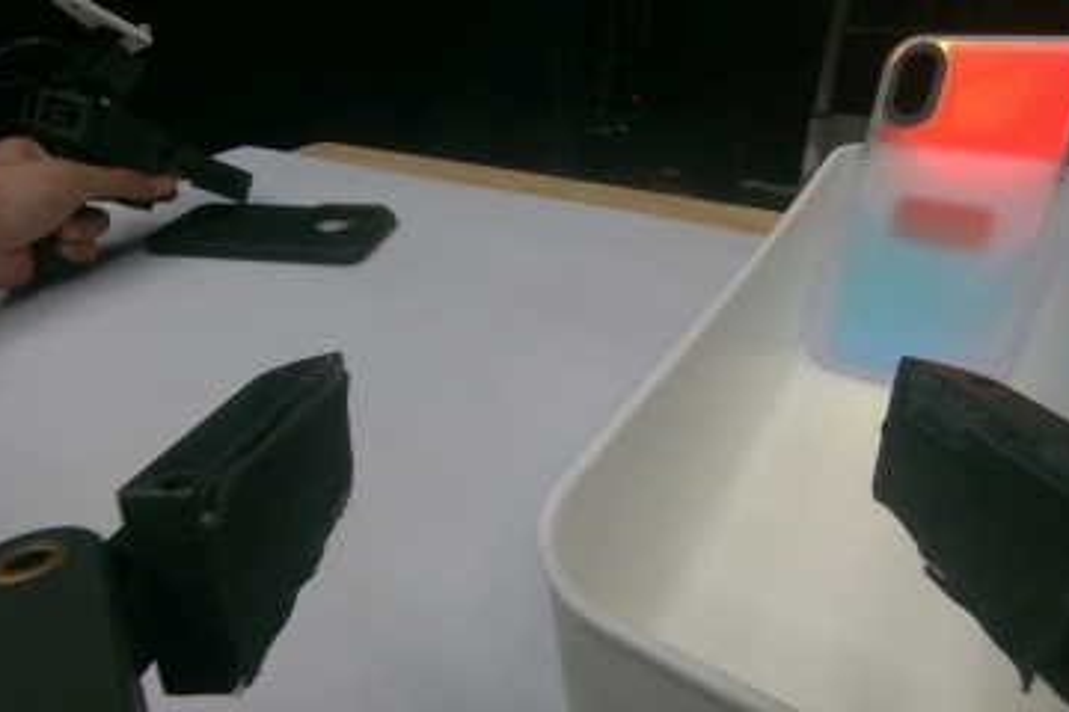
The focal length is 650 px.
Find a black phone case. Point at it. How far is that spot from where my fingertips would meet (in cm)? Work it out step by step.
Where the fingertips would meet: pixel (599, 392), depth: about 11.2 cm
Black phone case: pixel (277, 232), depth: about 44.3 cm
Forward = object depth - fingertip depth = 44.3 - 11.2 = 33.1 cm
Right of the fingertips: about -19.5 cm
Down from the fingertips: about -9.0 cm
Distance = sqrt(forward^2 + right^2 + down^2) = sqrt(33.1^2 + (-19.5)^2 + (-9.0)^2) = 39.5 cm
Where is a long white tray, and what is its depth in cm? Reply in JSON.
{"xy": [663, 401], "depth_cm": 15.7}
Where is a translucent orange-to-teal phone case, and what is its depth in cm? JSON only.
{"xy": [960, 209], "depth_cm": 27.0}
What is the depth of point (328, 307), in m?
0.374
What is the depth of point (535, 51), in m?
1.424
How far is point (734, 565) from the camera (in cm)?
21.8
